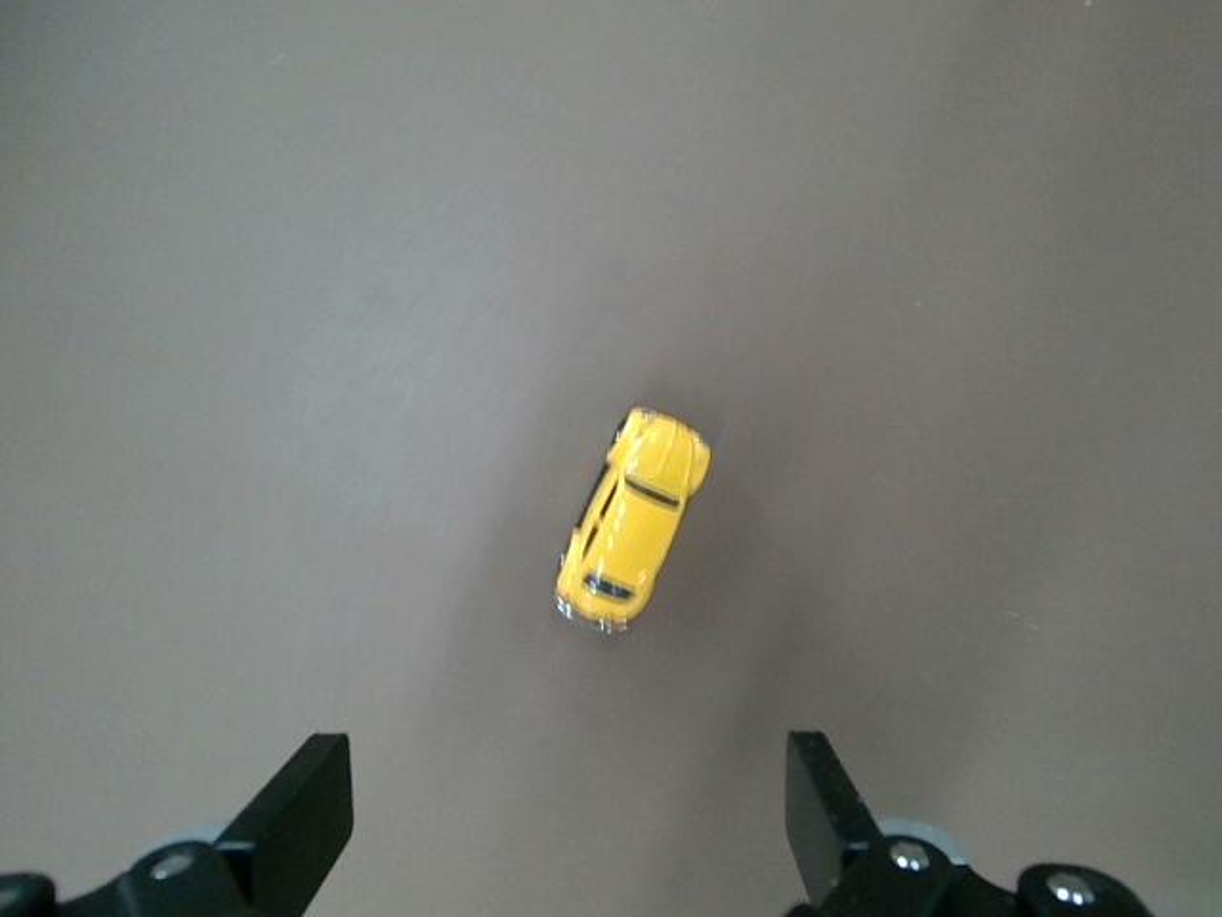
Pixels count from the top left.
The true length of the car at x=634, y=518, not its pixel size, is 10.6 cm.
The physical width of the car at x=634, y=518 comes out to 4.5 cm.
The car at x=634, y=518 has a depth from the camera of 35.4 cm.
